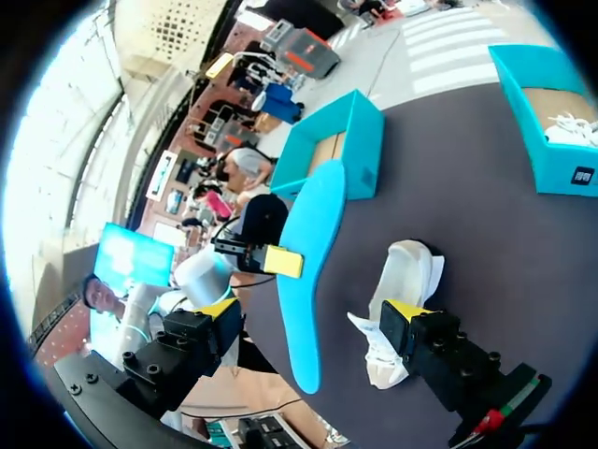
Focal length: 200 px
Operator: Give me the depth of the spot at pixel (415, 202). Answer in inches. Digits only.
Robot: 15.5
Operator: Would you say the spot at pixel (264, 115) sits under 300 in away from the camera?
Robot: Yep
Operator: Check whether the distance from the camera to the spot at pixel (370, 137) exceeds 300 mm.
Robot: Yep
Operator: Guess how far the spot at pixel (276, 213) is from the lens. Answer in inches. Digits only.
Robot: 11.0
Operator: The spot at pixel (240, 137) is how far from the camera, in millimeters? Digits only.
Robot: 4526
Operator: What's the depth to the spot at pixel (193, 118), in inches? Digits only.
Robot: 192.9
